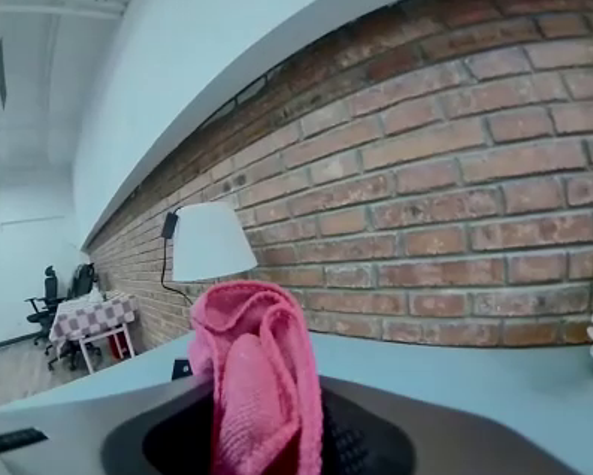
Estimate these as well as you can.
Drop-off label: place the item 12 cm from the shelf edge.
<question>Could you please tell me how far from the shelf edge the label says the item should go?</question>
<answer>12 cm</answer>
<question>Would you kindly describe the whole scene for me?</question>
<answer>A bunched-up pink cloth is at the front of the view, in or near the dark gripper. Behind it are a white lampshade and a long brick wall, with a pale surface running along the wall. Further back on the left are black office chairs and a table with a checkered cover.</answer>
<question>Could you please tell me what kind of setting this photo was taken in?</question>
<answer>An indoor room</answer>
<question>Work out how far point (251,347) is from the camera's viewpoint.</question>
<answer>7.7 centimetres</answer>
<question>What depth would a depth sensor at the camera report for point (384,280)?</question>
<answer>44.5 centimetres</answer>
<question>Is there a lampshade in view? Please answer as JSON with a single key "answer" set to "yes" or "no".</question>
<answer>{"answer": "yes"}</answer>
